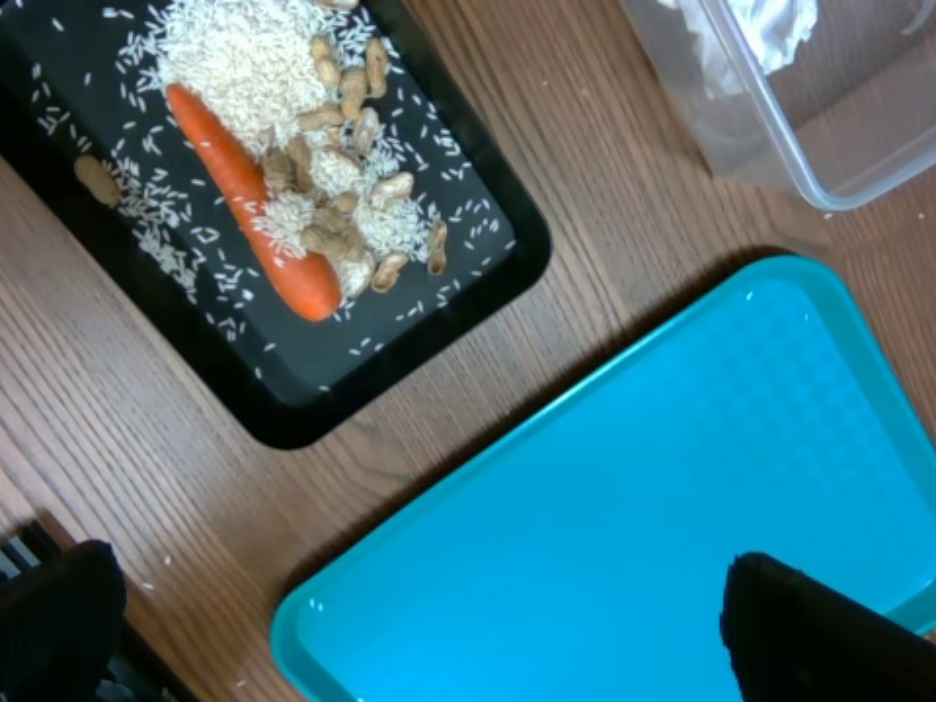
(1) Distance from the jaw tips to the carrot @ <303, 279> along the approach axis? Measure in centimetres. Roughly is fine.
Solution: 24 cm.
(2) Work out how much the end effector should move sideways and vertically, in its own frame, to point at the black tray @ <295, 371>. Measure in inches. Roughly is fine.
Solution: 3 in left; 4 in down.
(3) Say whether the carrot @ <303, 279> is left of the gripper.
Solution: Yes.
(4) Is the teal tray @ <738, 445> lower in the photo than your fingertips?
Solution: No.
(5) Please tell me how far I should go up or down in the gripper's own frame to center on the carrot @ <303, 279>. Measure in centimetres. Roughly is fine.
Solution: 4 cm down.
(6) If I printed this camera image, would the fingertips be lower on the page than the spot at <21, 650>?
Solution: No.
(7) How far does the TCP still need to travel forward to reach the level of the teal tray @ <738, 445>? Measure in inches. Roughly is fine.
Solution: 10 in.
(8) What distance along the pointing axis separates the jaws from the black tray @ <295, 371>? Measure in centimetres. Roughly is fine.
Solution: 25 cm.
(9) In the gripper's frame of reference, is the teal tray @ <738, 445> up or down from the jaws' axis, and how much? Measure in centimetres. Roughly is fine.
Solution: 16 cm down.
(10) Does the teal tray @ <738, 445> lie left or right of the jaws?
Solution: Right.
